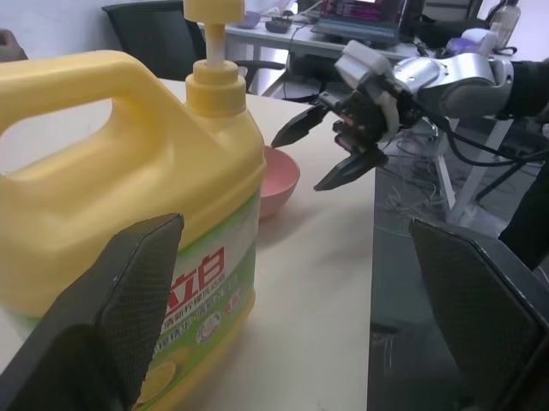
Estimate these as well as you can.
(1) distance from camera to the bottle at (x=111, y=197) in centimeters? Roughly is fine.
Solution: The image puts the bottle at (x=111, y=197) at a depth of 12 cm.
(2) Give the 3D distance separating the bottle at (x=111, y=197) and pixel (x=517, y=319). (Unit: centimeters) Roughly is fine.
Solution: The distance from the bottle at (x=111, y=197) to pixel (x=517, y=319) is 12 cm.
(3) Tell me the distance between the camera and pixel (x=517, y=319). (Unit: centimeters) Roughly is fine.
Solution: The camera sees pixel (x=517, y=319) at a depth of 6 cm.
